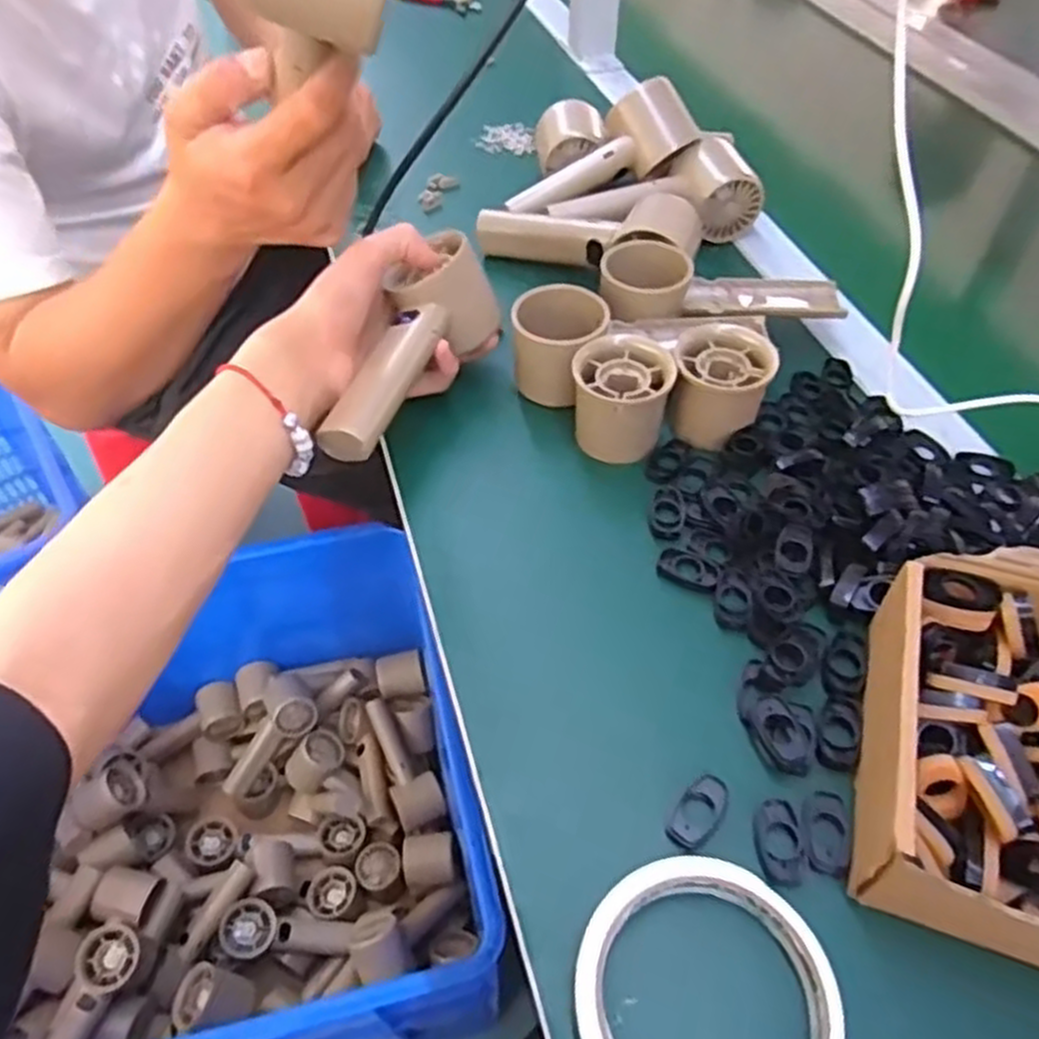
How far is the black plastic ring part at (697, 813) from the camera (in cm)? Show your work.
Edge pixels: (720, 779), (676, 846)
Real size ≈ 3.4 cm
Apparent size = √((720 − 676)² + (846 − 779)²) = 80 px
Focal length ≈ 790 px
Distance from the camera = focal length × real size ÷ apparent size = 790 × 3.4 ÷ 80 = 33.6 cm
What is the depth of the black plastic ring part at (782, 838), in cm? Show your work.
Edge pixels: (769, 799), (787, 887)
Real size ≈ 3.7 cm
Apparent size = √((787 − 769)² + (887 − 799)²) = 90 px
Distance from the camera = focal length × real size ÷ apparent size = 790 × 3.7 ÷ 90 = 32.5 cm
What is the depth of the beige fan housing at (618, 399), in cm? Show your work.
Edge pixels: (624, 333), (624, 465)
Real size ≈ 7.6 cm
Apparent size = 465 − 333 = 132 px
Distance from the camera = focal length × real size ÷ apparent size = 790 × 7.6 ÷ 132 = 45.5 cm
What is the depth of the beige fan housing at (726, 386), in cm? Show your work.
Edge pixels: (716, 323), (716, 450)
Real size ≈ 7.5 cm
Apparent size = 450 − 323 = 127 px
Distance from the camera = focal length × real size ÷ apparent size = 790 × 7.5 ÷ 127 = 46.7 cm
